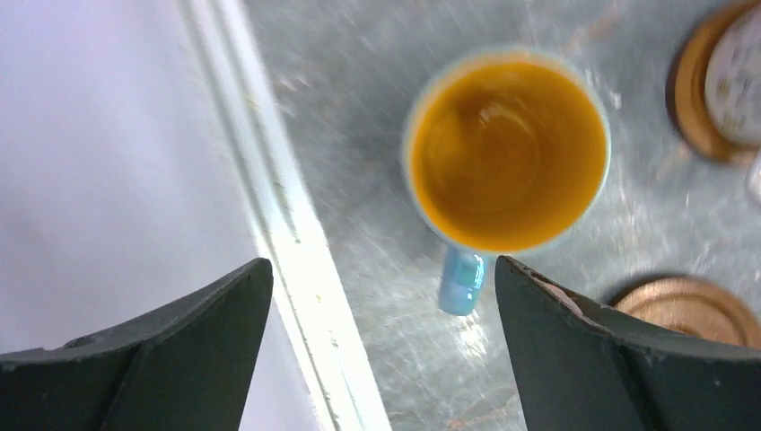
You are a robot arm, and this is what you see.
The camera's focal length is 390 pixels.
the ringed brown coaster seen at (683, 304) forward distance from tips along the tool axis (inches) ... 1.6
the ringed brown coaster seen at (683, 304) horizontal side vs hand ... right
